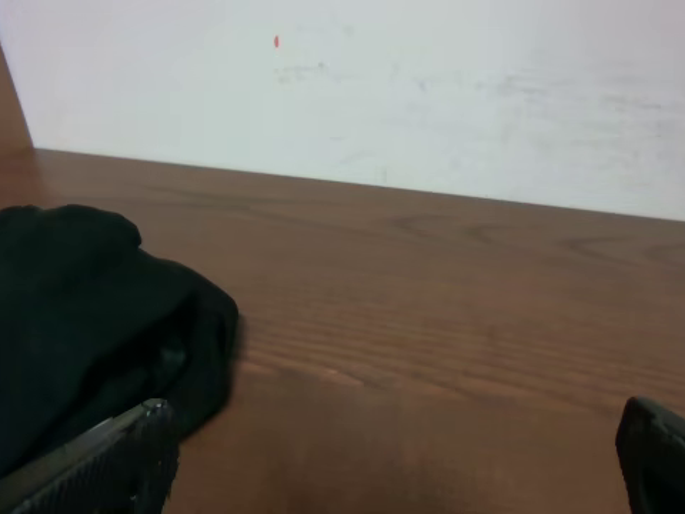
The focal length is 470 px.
If you measured straight from the spot at [600, 57] to the spot at [655, 430] with a ruler, what would you get? Round it. Spell it out.
=> Twenty-one inches.
If you measured straight from the spot at [383, 317] to the spot at [561, 300] with a ruler, what would you get? Round it. Spell it out.
=> Seven inches.
If you measured straight from the spot at [383, 440] to the spot at [330, 244] with a ruler, what would you get? Round it. Spell it out.
=> Nine inches.
Can you tell how far the spot at [383, 317] is from the camera? Round it. Spell it out.
=> Fifteen inches.
